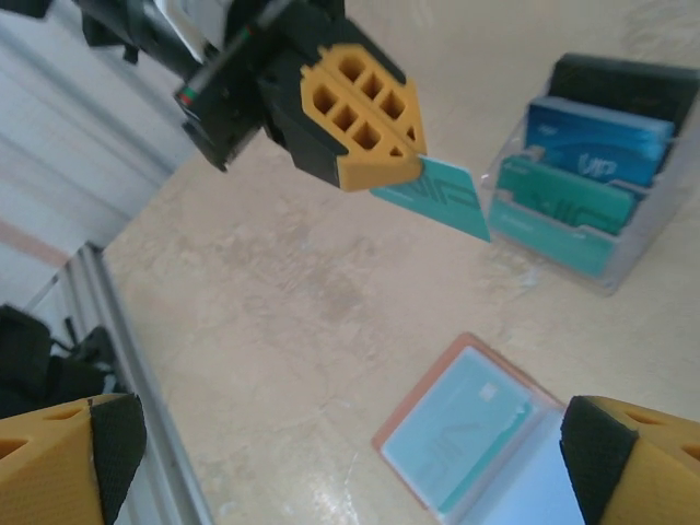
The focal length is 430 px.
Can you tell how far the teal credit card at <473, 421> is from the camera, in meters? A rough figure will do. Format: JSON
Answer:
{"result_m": 0.27}
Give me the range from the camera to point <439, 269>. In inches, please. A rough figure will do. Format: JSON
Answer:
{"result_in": 14}
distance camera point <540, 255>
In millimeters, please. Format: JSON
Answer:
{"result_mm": 312}
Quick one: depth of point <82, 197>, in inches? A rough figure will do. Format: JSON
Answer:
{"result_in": 26}
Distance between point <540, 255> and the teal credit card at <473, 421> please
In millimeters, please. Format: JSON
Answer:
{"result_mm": 128}
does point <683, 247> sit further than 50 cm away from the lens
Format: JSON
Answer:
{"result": false}
